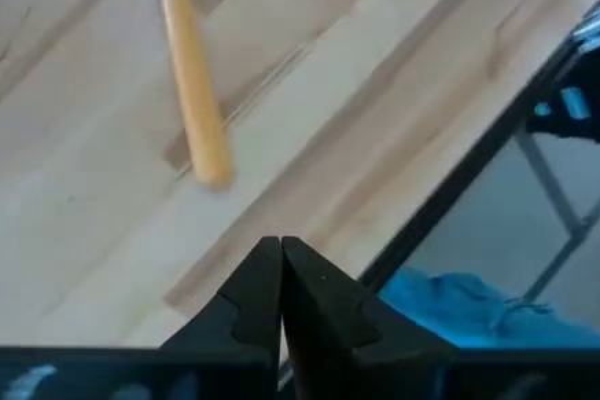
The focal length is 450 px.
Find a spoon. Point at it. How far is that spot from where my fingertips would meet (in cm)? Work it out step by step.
Where the fingertips would meet: at (285, 259), depth: about 11.0 cm
Spoon: at (190, 81), depth: about 22.2 cm
Ahead = object depth - fingertip depth = 22.2 - 11.0 = 11.2 cm
Right of the fingertips: about -3.7 cm
Down from the fingertips: about -6.9 cm
Total distance = sqrt(ahead^2 + right^2 + down^2) = sqrt(11.2^2 + (-3.7)^2 + (-6.9)^2) = 13.7 cm
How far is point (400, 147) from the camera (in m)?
0.28
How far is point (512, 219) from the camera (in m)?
1.68
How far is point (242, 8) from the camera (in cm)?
22.6
